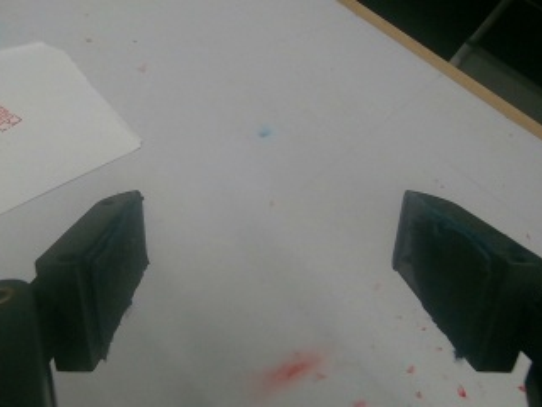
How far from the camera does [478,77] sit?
60.69 inches

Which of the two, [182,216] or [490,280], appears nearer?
[490,280]

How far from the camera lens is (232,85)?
270 millimetres

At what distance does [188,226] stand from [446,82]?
13.67 inches

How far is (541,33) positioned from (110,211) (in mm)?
1861

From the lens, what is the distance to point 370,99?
0.325 metres

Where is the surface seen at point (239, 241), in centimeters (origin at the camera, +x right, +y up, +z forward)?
(-1.6, -2.0, 18.9)

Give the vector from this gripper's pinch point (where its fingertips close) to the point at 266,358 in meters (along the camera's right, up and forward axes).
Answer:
(-0.002, -0.060, 0.045)

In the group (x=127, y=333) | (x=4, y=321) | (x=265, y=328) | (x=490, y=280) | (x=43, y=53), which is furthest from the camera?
(x=43, y=53)

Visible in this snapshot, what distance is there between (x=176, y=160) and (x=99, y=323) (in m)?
0.150

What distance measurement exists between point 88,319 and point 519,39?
1.849 meters

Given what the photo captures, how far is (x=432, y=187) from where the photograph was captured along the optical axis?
0.914ft

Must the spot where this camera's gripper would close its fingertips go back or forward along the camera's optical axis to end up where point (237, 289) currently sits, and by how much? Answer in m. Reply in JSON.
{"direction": "forward", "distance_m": 0.060}

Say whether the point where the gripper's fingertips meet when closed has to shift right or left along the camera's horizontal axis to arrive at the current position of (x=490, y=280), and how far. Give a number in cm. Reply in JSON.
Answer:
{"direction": "right", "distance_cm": 4.4}

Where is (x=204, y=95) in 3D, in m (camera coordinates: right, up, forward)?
(-0.047, 0.074, 0.251)

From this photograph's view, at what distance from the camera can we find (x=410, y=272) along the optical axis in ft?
0.332

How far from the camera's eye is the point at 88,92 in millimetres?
216

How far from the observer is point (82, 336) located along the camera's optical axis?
0.063 meters

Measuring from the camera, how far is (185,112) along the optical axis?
23.4 cm

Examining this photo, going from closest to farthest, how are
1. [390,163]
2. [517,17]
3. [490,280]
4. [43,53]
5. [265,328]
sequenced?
[490,280], [265,328], [43,53], [390,163], [517,17]

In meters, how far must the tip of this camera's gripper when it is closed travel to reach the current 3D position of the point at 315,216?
0.109

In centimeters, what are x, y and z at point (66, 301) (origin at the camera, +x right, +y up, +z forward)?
(-3.6, -1.7, 6.1)

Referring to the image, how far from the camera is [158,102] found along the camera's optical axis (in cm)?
23.1

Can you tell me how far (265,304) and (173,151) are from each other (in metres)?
0.101

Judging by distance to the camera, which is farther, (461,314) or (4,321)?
(461,314)

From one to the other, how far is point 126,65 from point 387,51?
28.0cm

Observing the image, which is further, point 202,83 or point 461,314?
point 202,83
